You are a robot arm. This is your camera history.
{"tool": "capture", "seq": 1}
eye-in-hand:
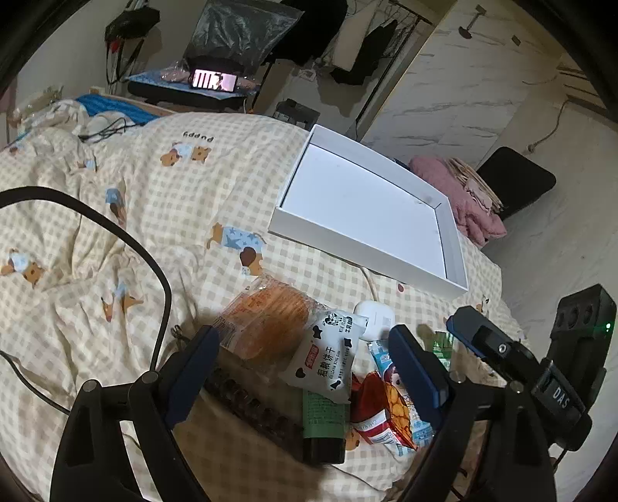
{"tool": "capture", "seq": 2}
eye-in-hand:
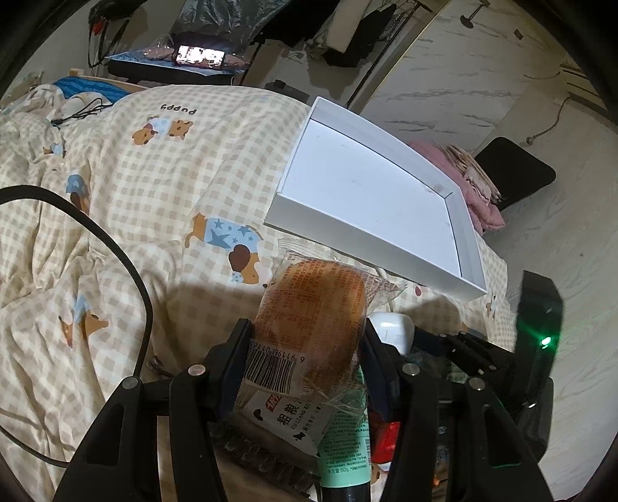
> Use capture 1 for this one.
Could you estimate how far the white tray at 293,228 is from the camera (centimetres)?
It's about 23.5 cm away.
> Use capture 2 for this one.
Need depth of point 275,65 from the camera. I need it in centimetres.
Its depth is about 124.5 cm.
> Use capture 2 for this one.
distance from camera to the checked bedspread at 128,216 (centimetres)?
Its depth is about 17.9 cm.
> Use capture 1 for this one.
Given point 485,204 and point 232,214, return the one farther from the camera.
Point 485,204 sits farther back.
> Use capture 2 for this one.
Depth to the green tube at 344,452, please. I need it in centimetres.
That's 11.1 cm.
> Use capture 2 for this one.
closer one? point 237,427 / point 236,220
Point 237,427 is closer to the camera.
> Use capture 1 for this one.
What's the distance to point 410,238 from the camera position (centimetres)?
32.0 cm.
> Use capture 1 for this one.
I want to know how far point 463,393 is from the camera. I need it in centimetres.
It's roughly 5.8 cm from the lens.
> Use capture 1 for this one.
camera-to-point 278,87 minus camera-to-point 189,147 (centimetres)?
It's 113.3 cm farther away.
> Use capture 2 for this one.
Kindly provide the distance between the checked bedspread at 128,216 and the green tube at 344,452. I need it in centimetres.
26.1 cm
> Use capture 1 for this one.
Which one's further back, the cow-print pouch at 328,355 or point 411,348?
The cow-print pouch at 328,355 is further away.
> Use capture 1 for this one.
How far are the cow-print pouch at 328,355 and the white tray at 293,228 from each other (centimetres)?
Roughly 12.6 cm in a straight line.
